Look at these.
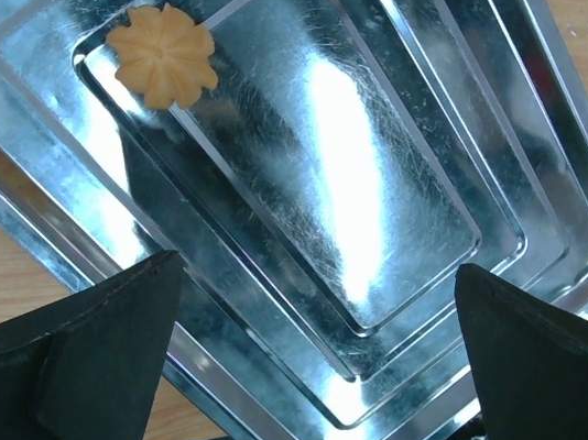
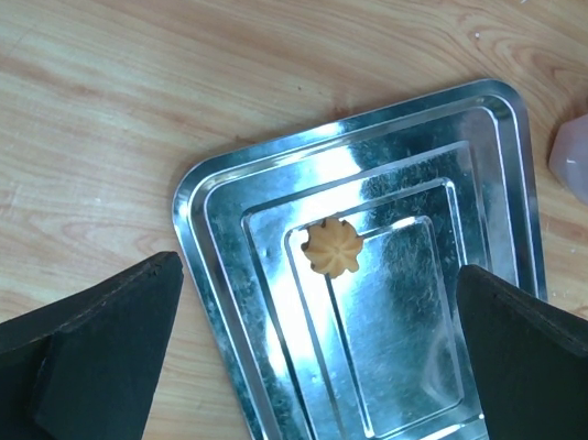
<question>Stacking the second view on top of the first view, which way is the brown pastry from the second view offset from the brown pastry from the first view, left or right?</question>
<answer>right</answer>
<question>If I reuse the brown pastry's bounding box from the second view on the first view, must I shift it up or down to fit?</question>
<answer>up</answer>
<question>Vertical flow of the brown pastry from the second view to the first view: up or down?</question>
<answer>up</answer>
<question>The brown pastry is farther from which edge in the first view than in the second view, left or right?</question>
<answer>right</answer>
